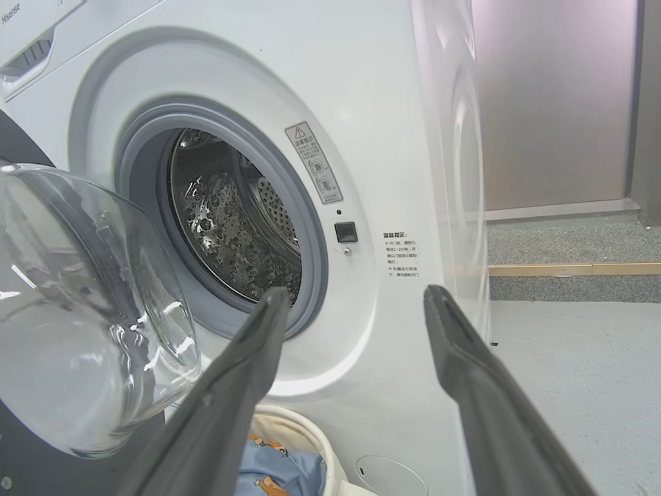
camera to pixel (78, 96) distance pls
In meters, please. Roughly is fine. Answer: ~0.44 meters
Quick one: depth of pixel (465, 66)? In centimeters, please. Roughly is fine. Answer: ~46 centimeters
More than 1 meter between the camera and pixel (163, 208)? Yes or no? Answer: No
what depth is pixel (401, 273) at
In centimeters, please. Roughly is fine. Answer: ~34 centimeters
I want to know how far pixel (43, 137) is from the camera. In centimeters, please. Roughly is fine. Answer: ~50 centimeters
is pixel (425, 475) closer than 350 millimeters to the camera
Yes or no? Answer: No
